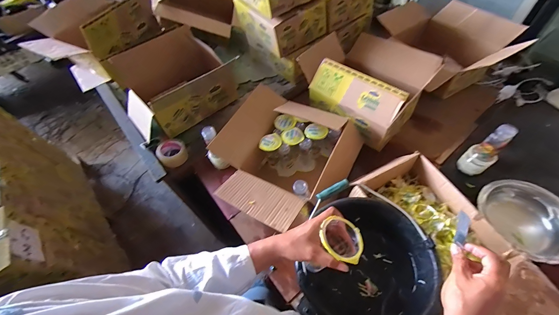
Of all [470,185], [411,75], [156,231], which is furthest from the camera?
[156,231]

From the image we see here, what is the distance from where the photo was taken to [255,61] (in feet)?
3.903

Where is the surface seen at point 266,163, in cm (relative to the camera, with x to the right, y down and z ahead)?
(-4.7, 2.2, 88.1)

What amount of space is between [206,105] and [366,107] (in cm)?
60.0

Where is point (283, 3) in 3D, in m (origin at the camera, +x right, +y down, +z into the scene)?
(0.015, -0.534, 0.852)

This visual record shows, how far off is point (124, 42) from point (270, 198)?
90.4 centimetres

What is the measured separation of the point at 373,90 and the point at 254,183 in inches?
19.47

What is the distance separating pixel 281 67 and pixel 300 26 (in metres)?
0.222

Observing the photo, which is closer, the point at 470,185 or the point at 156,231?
the point at 470,185

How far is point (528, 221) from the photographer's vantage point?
2.301 feet

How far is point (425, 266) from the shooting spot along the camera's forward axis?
0.517 m

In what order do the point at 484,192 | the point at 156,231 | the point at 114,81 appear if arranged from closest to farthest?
the point at 484,192 < the point at 114,81 < the point at 156,231

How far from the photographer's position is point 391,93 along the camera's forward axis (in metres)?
0.784

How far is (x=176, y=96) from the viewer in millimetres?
838

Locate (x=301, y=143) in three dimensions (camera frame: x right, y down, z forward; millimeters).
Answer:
(72, -48, 807)

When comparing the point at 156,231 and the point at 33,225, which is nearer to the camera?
the point at 33,225

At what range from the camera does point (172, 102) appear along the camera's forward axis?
0.845 meters

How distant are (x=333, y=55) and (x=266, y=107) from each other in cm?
34.9

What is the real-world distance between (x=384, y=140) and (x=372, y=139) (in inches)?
2.16

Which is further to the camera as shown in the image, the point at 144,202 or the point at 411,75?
the point at 144,202

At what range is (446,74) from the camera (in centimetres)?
87.4

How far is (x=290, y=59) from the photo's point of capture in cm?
100.3

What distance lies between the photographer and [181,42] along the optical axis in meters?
1.048
